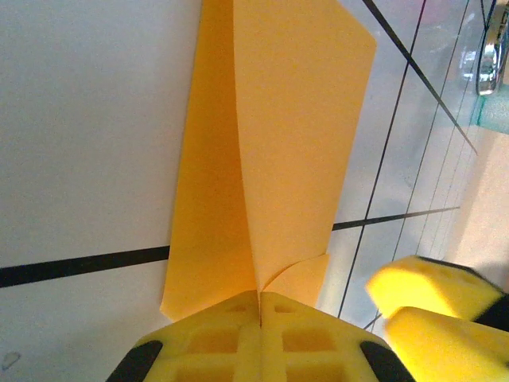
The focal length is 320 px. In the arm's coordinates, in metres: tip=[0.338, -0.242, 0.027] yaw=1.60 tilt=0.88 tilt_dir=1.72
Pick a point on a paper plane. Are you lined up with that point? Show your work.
Paper plane: at (294, 143)
Spot straight below the gripper: (223, 287)
Offset right in the image ≈ 0.036 m
Offset up in the image ≈ 0.042 m
Image right, in the arm's axes = (cos(yaw), sin(yaw)) = (cos(1.60), sin(1.60)) = (-0.029, 1.000)
Image up, in the arm's axes = (-sin(yaw), cos(yaw)) = (-1.000, -0.029)
Move = offset right × image right + offset up × image up = 0.036 × (-0.029, 1.000) + 0.042 × (-1.000, -0.029) = (-0.043, 0.035) m
New position = tip + move = (0.338, -0.242) + (-0.043, 0.035) = (0.295, -0.207) m
Distance to move = √((-0.043)² + 0.035²) = 0.055 m
Lined up (within 0.02 m)? 0.055 ≥ 0.02, so no
